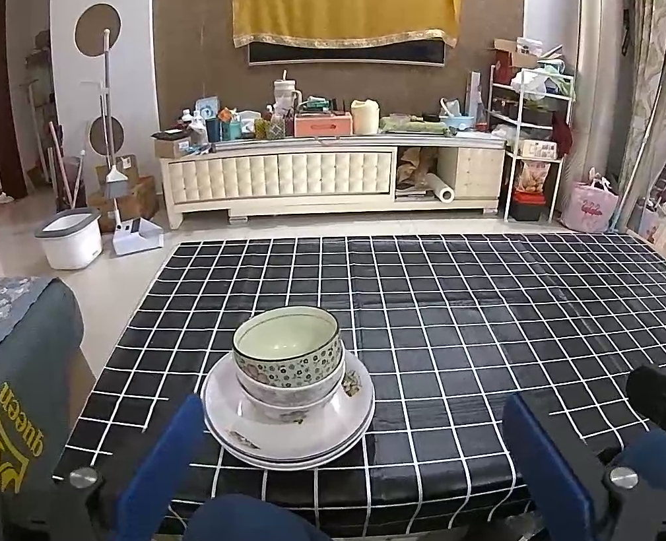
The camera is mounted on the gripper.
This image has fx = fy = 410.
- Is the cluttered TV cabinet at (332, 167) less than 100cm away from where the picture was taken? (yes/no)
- No
